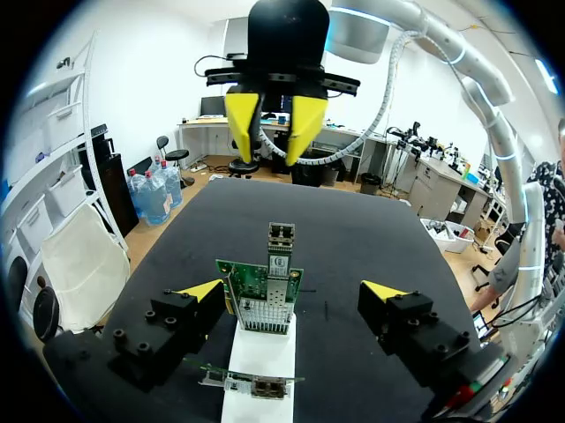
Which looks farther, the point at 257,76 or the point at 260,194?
the point at 260,194

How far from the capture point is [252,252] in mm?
335

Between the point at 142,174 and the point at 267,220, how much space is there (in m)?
2.142

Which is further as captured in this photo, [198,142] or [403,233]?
[198,142]

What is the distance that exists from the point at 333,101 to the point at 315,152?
0.873 m

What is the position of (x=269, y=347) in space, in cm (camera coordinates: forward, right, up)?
(19.0, -2.7, -16.7)

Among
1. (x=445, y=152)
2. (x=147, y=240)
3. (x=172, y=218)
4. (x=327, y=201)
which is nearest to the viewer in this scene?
(x=327, y=201)

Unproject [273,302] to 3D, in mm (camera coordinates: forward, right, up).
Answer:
(151, -16, -77)

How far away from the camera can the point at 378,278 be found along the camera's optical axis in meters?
0.305

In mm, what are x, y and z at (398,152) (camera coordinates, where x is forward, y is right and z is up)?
(2143, 1478, 863)

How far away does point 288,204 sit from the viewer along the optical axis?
48.8cm

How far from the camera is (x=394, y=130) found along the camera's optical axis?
190.7cm

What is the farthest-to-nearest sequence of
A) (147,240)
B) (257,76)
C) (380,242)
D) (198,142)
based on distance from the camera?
(198,142)
(147,240)
(380,242)
(257,76)

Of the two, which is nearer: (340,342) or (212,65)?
(340,342)

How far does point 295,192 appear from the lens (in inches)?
21.56

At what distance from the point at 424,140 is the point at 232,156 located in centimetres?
287.2

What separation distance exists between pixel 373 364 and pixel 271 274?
21.0 cm

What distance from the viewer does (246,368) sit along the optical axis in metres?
0.162

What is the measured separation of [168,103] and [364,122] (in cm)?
279.2

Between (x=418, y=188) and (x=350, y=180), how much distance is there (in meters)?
1.138

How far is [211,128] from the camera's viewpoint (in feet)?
8.955

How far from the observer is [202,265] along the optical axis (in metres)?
0.293

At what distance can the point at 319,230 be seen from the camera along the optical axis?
1.348ft
